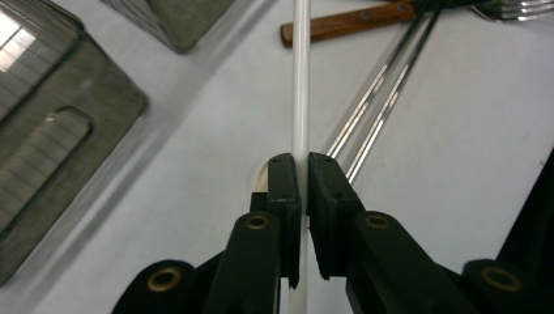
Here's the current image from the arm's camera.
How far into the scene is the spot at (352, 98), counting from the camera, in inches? 7.9
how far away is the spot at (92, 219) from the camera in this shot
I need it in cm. 18.0
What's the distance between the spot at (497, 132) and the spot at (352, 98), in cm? 10.3
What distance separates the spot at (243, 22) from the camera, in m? 0.213
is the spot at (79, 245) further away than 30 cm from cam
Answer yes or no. No.
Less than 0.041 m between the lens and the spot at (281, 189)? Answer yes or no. No.
